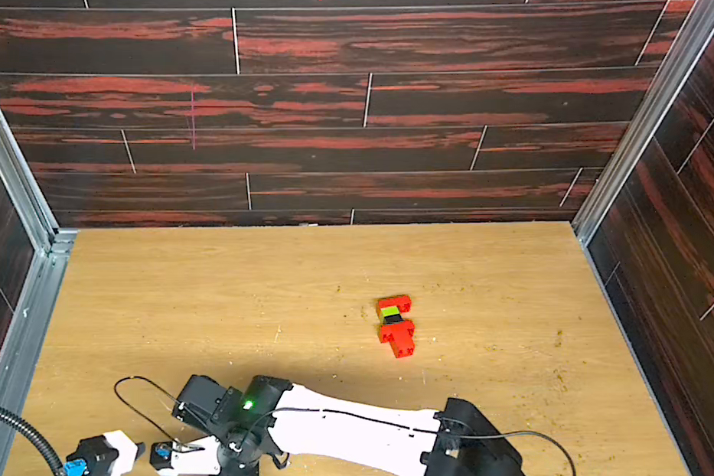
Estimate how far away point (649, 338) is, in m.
1.038
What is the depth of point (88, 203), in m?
1.223
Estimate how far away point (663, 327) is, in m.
1.001
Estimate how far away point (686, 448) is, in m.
0.951
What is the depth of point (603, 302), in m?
1.134
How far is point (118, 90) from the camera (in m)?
0.986
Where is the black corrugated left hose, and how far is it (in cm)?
(16, 426), 47.7 cm
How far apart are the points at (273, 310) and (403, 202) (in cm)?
37.1
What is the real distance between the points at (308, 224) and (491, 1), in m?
0.563
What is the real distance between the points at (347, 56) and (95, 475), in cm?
74.9
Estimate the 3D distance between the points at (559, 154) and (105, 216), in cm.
94.5
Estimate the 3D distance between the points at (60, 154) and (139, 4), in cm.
35.8
